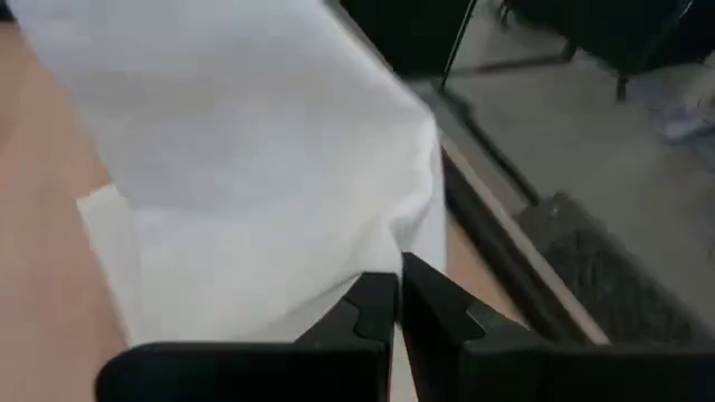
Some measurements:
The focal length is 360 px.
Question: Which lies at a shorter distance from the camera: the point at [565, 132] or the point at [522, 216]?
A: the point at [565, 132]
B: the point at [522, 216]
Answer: B

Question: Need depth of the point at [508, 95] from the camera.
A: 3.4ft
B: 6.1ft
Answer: B

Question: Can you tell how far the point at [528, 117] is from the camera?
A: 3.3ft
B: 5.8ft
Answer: B

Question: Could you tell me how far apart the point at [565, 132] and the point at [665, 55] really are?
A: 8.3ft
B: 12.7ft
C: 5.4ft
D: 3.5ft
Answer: D

